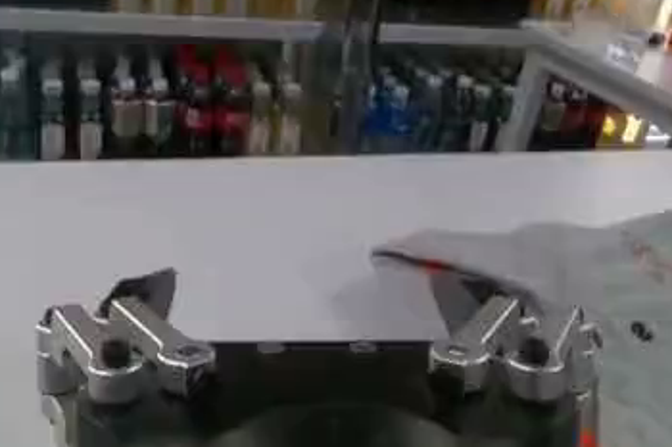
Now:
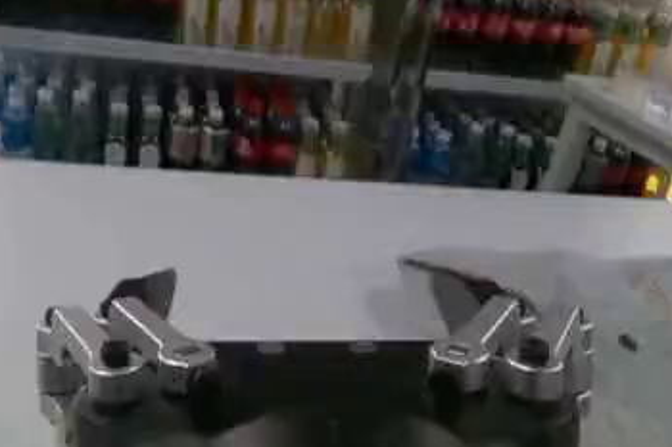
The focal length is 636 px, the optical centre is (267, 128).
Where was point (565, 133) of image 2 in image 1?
[524, 81]
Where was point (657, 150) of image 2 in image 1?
[620, 94]
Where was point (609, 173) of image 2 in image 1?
[567, 117]
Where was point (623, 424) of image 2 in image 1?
[649, 436]
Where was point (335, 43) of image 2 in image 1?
[282, 0]
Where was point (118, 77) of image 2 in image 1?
[49, 52]
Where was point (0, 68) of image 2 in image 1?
out of view
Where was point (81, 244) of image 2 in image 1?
out of view
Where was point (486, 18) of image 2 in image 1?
out of view
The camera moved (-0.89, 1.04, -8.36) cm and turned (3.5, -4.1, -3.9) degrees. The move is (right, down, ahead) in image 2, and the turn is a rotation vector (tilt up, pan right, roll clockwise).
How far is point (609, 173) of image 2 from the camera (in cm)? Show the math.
Same point in image 1: (567, 117)
Lens distortion: small
Corrected for the turn = (567, 117) rotated by (-3.5, 4.1, 3.9) degrees = (624, 179)
Shift in x = 624 - 609 = 15 px
Pixels from centre = 624 - 267 = 357 px
Depth = (focal length * move right - pixels from centre * move ahead) / shift = (636 * (-0.89) - 357 * (-8.36)) / 15 = (-566.04 - (-2984.52)) / 15 = 2418.48 / 15 = 161.2 cm
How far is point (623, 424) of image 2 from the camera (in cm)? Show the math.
Same point in image 1: (649, 436)
Lens distortion: small
Corrected for the turn = (649, 436) rotated by (-3.5, 4.1, 3.9) degrees = (703, 531)
Shift in y = 531 - 424 = 107 px
Pixels from centre = 531 - 128 = 403 px
Depth = (focal length * move down - pixels from centre * move ahead) / shift = (636 * 1.04 - 403 * (-8.36)) / 107 = (661.44 - (-3369.08)) / 107 = 4030.52 / 107 = 37.7 cm
